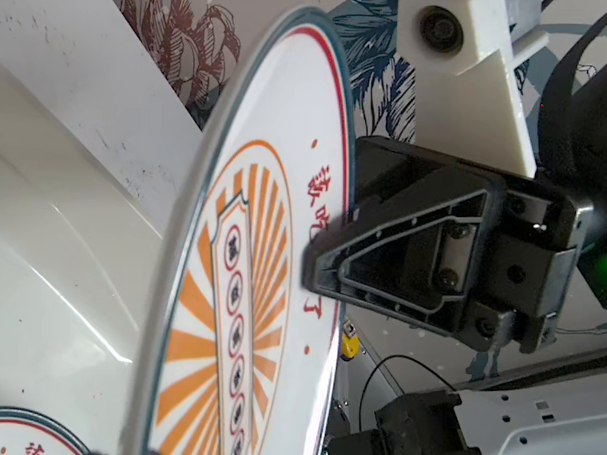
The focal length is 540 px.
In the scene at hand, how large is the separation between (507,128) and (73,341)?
0.279 meters

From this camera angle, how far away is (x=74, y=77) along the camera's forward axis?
19.55 inches

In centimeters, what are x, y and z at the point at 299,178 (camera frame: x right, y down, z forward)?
(-0.2, -1.6, 19.3)

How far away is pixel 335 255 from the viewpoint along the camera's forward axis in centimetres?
22.1

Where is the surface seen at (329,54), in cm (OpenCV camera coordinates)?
(0.7, -5.0, 17.3)

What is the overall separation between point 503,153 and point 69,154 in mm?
222

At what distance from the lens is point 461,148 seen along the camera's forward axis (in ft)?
0.904

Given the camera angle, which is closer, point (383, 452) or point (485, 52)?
point (485, 52)

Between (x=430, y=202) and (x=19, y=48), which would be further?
(x=19, y=48)

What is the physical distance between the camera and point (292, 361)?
213mm

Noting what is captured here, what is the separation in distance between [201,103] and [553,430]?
51.1cm

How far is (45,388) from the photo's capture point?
1.063 feet

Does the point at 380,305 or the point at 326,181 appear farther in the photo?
the point at 380,305

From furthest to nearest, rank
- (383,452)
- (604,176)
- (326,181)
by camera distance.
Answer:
1. (383,452)
2. (604,176)
3. (326,181)

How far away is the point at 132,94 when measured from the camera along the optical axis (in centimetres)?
59.4

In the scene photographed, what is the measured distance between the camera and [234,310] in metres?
0.159

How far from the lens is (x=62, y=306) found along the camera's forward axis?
0.356 m

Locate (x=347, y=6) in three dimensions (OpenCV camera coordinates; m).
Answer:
(0.050, -0.255, 0.696)

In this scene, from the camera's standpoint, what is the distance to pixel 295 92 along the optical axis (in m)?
0.169

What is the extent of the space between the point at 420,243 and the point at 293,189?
0.083 metres

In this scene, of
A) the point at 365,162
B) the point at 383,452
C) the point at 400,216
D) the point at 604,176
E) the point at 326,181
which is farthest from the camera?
the point at 383,452

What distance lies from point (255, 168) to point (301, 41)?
35 millimetres

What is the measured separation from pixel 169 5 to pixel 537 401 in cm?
57.0
